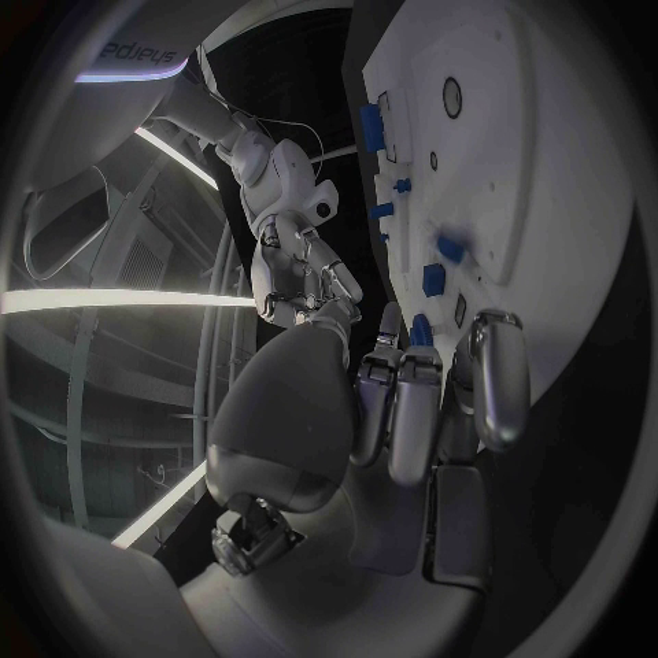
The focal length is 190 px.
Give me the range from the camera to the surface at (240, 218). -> 131.8 cm.
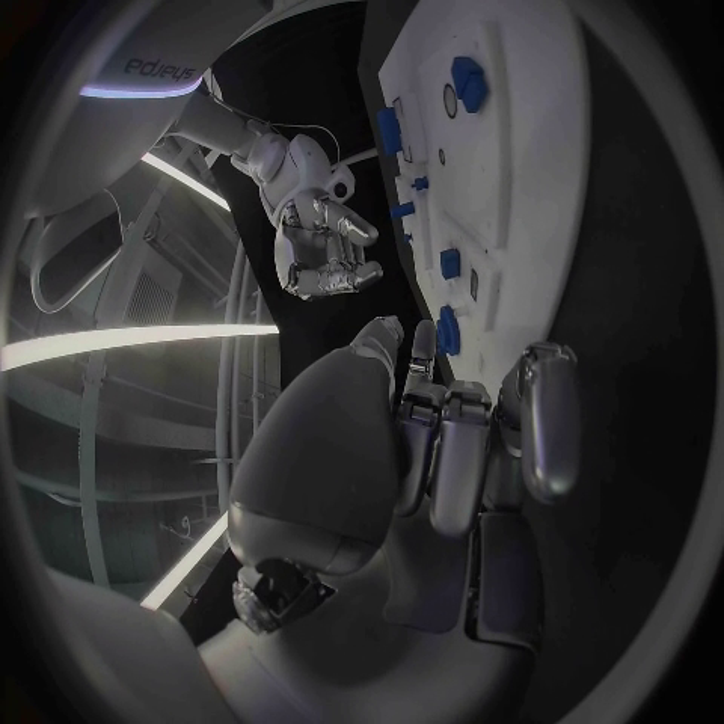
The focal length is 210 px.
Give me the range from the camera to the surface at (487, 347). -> 17.7 cm.
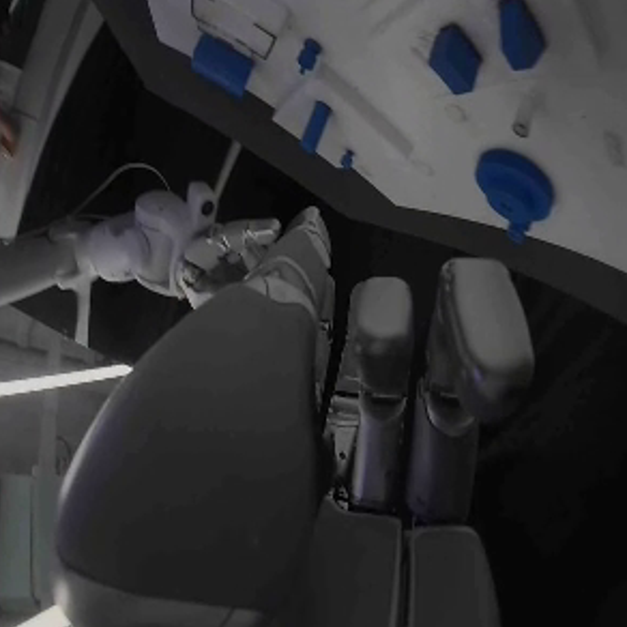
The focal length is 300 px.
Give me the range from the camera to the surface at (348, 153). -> 29.7 cm.
